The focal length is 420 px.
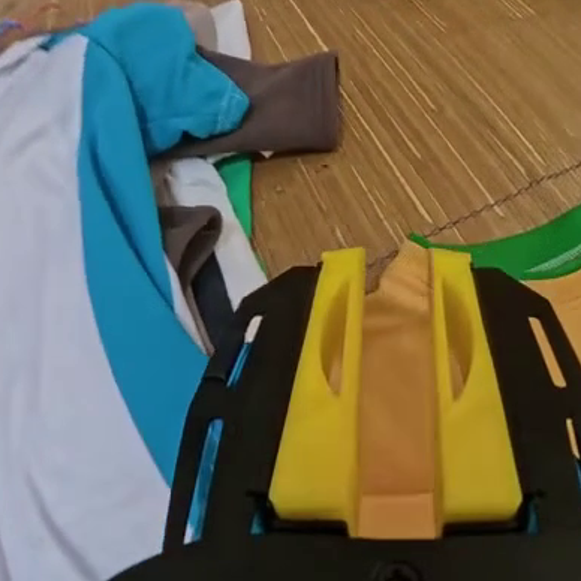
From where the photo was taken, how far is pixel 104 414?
24.5 centimetres

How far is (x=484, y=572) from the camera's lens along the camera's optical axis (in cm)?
4.5

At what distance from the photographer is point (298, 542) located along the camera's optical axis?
0.06 metres

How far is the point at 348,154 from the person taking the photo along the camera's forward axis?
12.91 inches

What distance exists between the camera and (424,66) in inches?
13.74

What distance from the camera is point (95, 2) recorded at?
51.2 cm

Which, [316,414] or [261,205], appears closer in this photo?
[316,414]

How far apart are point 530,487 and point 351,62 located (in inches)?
15.73

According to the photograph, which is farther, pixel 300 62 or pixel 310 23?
pixel 310 23

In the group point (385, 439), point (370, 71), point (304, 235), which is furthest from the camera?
point (370, 71)

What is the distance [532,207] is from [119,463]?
339mm

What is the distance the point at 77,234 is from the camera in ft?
0.88

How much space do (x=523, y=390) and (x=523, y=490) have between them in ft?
0.07

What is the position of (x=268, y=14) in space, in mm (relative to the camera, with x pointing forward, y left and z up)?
(416, 42, 306)

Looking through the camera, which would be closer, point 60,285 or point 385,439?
point 385,439

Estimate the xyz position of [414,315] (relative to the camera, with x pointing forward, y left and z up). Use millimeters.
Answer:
(252, -76, -16)

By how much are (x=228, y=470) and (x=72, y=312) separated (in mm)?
224

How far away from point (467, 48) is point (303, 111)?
19.6cm

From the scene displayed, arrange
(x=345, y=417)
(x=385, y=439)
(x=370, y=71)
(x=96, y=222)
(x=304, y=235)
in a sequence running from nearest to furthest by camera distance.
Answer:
(x=345, y=417), (x=385, y=439), (x=96, y=222), (x=304, y=235), (x=370, y=71)

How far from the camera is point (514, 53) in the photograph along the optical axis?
339 mm

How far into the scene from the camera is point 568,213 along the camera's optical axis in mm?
265

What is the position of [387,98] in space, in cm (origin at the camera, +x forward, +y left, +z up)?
(34.2, -8.0, 17.2)

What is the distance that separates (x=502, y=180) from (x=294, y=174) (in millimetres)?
169
